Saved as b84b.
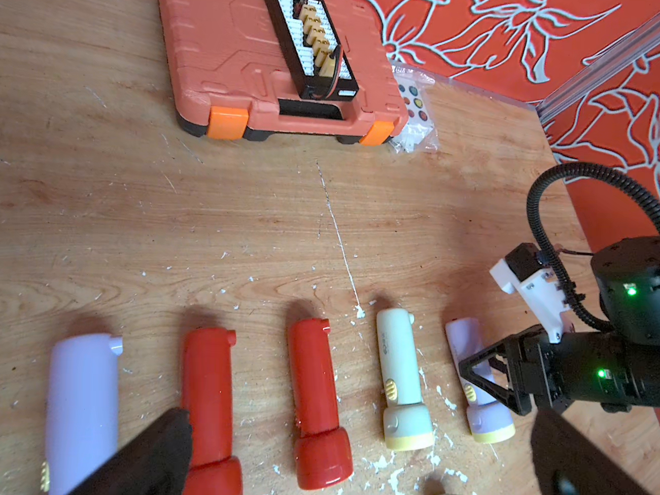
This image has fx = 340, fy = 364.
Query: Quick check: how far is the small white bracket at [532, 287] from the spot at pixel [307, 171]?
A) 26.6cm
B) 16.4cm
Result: A
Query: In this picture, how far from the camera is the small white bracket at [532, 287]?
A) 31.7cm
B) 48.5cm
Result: A
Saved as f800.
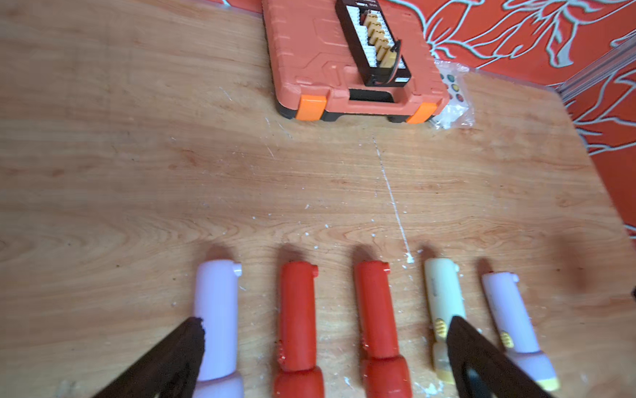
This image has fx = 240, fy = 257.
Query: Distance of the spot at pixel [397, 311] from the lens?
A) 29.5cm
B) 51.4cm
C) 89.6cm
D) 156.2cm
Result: A
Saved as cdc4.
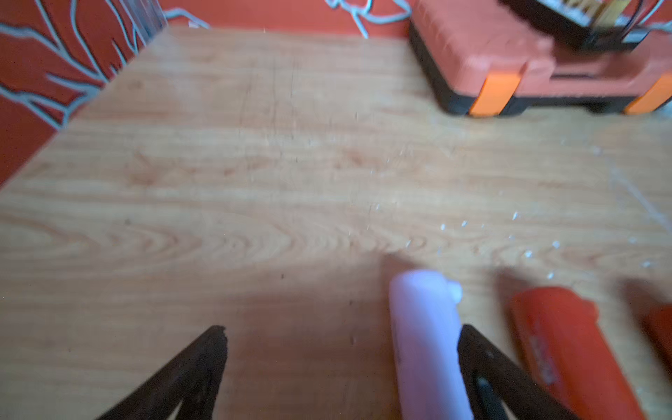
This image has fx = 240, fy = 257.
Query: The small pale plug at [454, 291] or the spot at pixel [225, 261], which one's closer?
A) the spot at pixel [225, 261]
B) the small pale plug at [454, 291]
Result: B
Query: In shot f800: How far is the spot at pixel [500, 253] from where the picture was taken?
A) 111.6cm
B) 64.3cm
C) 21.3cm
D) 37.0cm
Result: D
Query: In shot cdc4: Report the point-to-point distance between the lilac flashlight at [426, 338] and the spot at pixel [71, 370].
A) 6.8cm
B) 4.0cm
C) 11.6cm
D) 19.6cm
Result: D
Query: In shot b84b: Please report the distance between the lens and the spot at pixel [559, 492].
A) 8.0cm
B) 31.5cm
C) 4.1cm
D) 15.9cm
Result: A
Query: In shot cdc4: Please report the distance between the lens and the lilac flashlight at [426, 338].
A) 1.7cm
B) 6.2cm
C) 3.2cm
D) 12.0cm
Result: D
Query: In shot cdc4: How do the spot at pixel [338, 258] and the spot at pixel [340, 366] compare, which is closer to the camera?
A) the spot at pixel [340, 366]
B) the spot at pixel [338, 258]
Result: A
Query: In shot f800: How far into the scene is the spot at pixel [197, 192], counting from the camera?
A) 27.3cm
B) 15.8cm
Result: A
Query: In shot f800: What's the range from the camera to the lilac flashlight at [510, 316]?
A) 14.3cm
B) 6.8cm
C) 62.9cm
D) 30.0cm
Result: D
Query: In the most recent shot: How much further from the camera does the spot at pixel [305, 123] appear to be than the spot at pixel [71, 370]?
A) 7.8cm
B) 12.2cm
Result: B
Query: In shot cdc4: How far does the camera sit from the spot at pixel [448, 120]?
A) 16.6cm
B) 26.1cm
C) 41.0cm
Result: B
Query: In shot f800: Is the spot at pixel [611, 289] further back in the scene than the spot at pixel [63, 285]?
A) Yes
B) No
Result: A
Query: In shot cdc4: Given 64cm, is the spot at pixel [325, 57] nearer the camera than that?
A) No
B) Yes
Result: B
